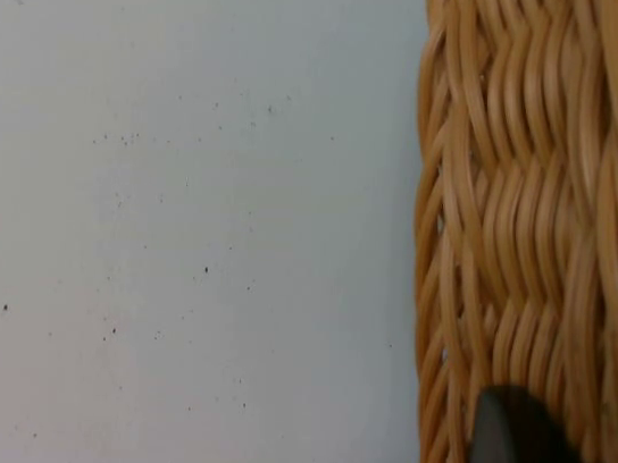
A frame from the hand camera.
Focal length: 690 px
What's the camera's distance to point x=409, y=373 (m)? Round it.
0.29 metres, roughly.
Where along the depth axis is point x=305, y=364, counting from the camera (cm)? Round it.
I'd estimate 26 centimetres.
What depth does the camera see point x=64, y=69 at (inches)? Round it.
Roughly 8 inches from the viewpoint.
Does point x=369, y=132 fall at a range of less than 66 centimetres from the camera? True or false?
True
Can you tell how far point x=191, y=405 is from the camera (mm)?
Somewhere near 230 millimetres.
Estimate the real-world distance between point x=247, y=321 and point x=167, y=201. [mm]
Roughly 51 millimetres in a straight line.
